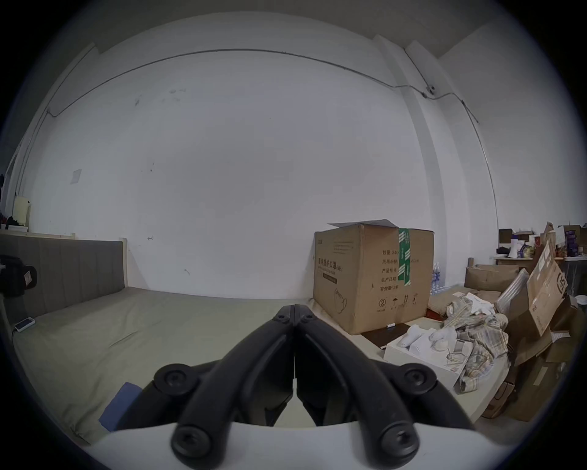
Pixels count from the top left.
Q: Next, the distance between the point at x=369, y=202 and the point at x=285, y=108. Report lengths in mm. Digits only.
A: 1129
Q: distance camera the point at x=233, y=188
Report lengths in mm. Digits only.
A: 1170
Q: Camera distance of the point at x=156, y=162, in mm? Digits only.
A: 1037
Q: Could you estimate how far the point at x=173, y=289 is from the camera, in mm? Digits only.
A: 1032
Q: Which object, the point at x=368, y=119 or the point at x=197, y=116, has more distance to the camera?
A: point at x=368, y=119
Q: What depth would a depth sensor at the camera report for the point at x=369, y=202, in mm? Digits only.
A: 1393
